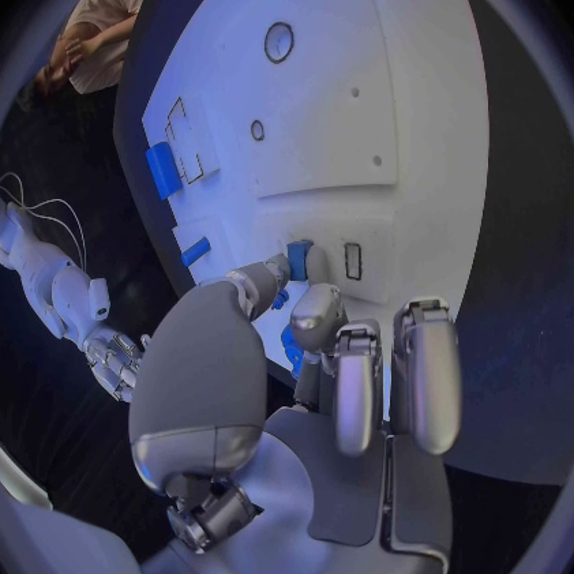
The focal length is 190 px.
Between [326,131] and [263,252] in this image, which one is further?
[263,252]

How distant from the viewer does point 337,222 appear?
0.384 feet

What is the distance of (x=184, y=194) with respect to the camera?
0.738 feet

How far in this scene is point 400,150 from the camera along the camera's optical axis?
7.8 centimetres

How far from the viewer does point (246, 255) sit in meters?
0.207

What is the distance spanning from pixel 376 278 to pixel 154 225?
46.9 cm

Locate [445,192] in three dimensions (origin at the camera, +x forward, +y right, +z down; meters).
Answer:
(0.072, 0.083, -0.042)

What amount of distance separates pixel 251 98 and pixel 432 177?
12.1 cm

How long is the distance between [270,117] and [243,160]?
0.128 feet

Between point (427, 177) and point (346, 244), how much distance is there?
0.061 metres

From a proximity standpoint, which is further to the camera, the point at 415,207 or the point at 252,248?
the point at 252,248

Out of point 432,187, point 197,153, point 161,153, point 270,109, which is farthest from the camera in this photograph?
point 161,153

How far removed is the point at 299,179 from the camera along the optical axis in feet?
0.384

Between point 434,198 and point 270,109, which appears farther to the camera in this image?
point 270,109

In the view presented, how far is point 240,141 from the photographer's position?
12.7 cm

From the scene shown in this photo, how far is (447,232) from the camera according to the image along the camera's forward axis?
3.15 inches

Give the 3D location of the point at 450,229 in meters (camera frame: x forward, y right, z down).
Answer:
(0.078, 0.091, -0.028)

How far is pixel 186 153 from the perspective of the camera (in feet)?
0.515

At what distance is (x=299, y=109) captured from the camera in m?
0.092

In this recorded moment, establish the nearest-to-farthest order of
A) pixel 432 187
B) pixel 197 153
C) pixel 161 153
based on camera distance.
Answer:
pixel 432 187
pixel 197 153
pixel 161 153

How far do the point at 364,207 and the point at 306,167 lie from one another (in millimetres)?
42

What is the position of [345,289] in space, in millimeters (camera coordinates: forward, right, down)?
(139, 45, 1)

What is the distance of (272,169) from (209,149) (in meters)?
0.078
